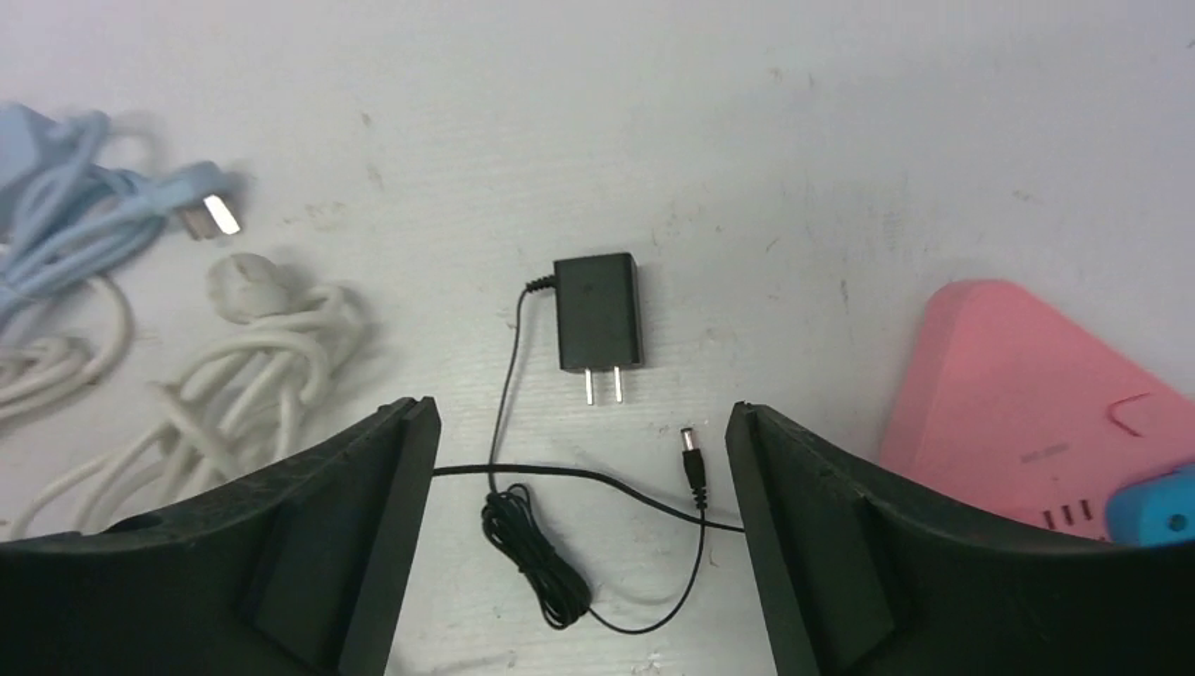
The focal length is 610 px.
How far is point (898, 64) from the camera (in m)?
0.279
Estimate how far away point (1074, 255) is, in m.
0.256
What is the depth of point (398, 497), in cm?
12.3
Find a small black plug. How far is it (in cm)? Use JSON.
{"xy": [695, 464], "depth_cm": 26.5}
